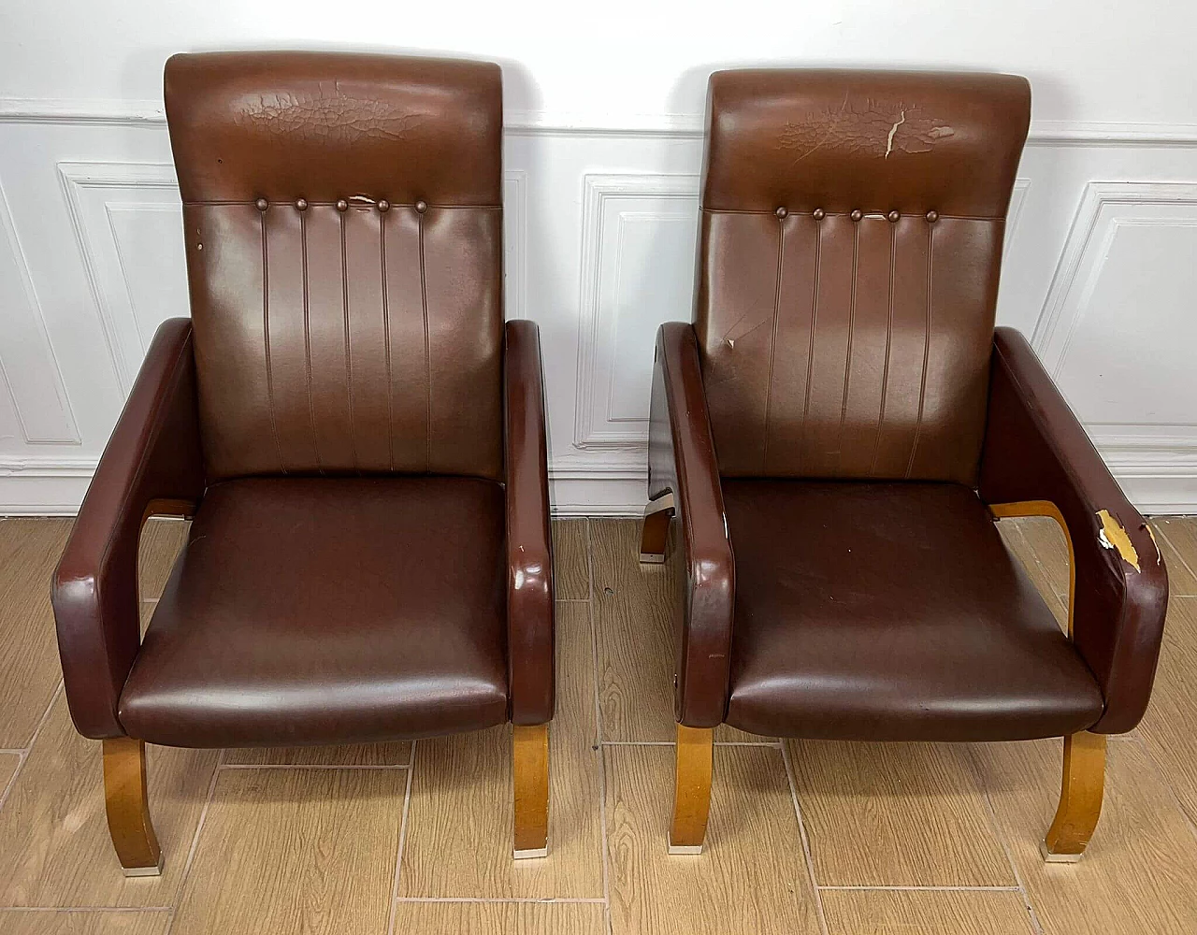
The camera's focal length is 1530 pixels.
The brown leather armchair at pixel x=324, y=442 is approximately 2.0 ft in width.
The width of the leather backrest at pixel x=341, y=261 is 1.5 ft.
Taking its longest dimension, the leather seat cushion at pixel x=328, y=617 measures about 1.7 ft.
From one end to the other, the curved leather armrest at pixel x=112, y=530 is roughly 1.8 ft.
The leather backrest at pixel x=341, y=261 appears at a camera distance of 7.3 ft.
